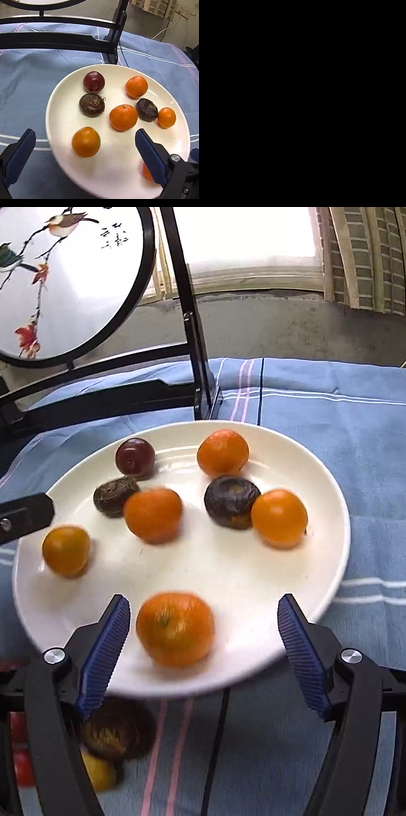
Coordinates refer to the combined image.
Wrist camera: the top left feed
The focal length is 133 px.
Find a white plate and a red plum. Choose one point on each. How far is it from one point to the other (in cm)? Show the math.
White plate: pixel (108, 168), depth ≈ 16.3 cm
Red plum: pixel (94, 81), depth ≈ 22.6 cm
Offset across the image ≈ 12.7 cm
Depth offset = 22.6 − 16.3 = 6.3 cm
Straight-line distance = √(offset across the image² + depth offset²) = √(12.7² + 6.3²) = 14.2 cm
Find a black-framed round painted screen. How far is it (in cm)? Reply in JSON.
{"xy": [43, 39], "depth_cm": 28.1}
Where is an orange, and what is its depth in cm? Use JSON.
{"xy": [86, 142], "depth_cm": 15.3}
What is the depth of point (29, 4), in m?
0.209
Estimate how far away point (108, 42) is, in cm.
30.2
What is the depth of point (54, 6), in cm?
22.5
